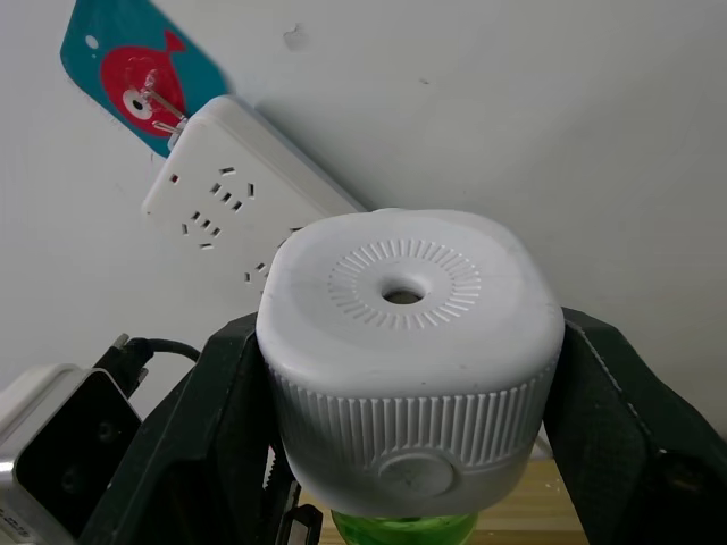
Q1. How far from the camera would you say the heater at pixel [409, 342] is?
A1. About 7.3 centimeters

Q2. Along the viewing direction, how far away is the surface at [144, 25]?
A2. About 19.7 centimeters

Q3. Guess how far the surface at [411, 345] is from the lens.
A3. About 7.2 centimeters

